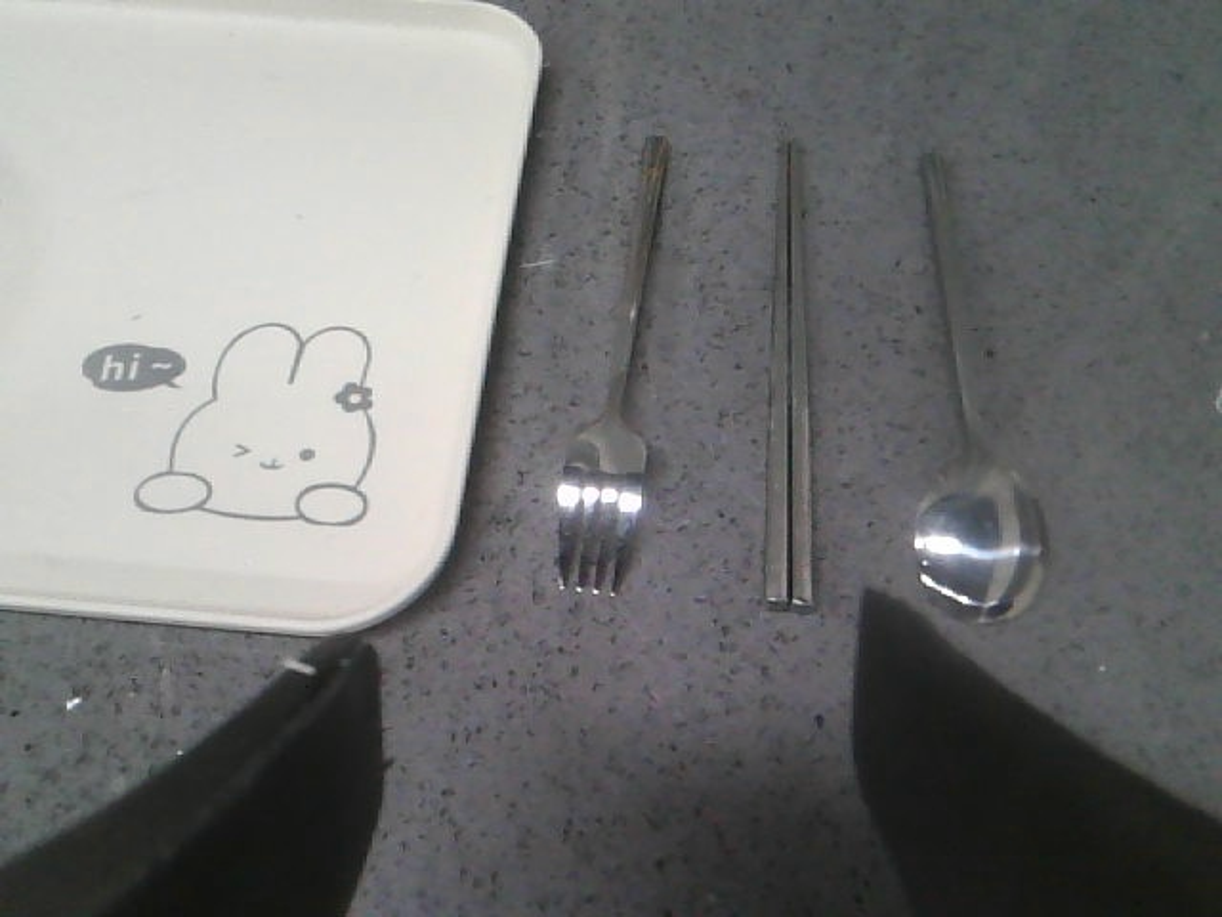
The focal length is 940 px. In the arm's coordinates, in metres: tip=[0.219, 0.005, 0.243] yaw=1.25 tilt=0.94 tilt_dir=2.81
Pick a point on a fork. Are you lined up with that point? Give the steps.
Fork: pixel (600, 495)
Spot straight below the gripper: (623, 876)
Gap right in the picture ≈ -0.004 m
Gap up in the picture ≈ 0.102 m
Picture right, in the arm's axes = (cos(yaw), sin(yaw)) = (cos(1.25), sin(1.25)) = (0.315, 0.949)
Picture up, in the arm's axes = (-sin(yaw), cos(yaw)) = (-0.949, 0.315)
Move = gap right × picture right + gap up × picture up = -0.004 × (0.315, 0.949) + 0.102 × (-0.949, 0.315) = (-0.098, 0.028) m
Goal = tip + move = (0.219, 0.005) + (-0.098, 0.028) = (0.121, 0.033) m
Length of the move = √((-0.098)² + 0.028²) = 0.102 m
Lined up (within 0.02 m)? 0.102 ≥ 0.02, so no
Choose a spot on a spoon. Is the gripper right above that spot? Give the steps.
Spoon: pixel (978, 539)
Spot straight below the gripper: (623, 876)
Gap right in the picture ≈ 0.105 m
Gap up in the picture ≈ 0.087 m
Picture right, in the arm's axes = (cos(yaw), sin(yaw)) = (cos(1.25), sin(1.25)) = (0.315, 0.949)
Picture up, in the arm's axes = (-sin(yaw), cos(yaw)) = (-0.949, 0.315)
Move = gap right × picture right + gap up × picture up = 0.105 × (0.315, 0.949) + 0.087 × (-0.949, 0.315) = (-0.049, 0.127) m
Goal = tip + move = (0.219, 0.005) + (-0.049, 0.127) = (0.170, 0.132) m
Length of the move = √((-0.049)² + 0.127²) = 0.136 m
Lined up (within 0.02 m)? 0.136 ≥ 0.02, so no
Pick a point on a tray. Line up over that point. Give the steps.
Tray: pixel (256, 195)
Spot straight below the gripper: (623, 876)
Gap right in the picture ≈ -0.126 m
Gap up in the picture ≈ 0.223 m
Picture right, in the arm's axes = (cos(yaw), sin(yaw)) = (cos(1.25), sin(1.25)) = (0.315, 0.949)
Picture up, in the arm's axes = (-sin(yaw), cos(yaw)) = (-0.949, 0.315)
Move = gap right × picture right + gap up × picture up = -0.126 × (0.315, 0.949) + 0.223 × (-0.949, 0.315) = (-0.251, -0.049) m
Goal = tip + move = (0.219, 0.005) + (-0.251, -0.049) = (-0.032, -0.044) m
Length of the move = √((-0.251)² + (-0.049)²) = 0.256 m
Lined up to begin with (within 0.02 m)? 0.256 ≥ 0.02, so no
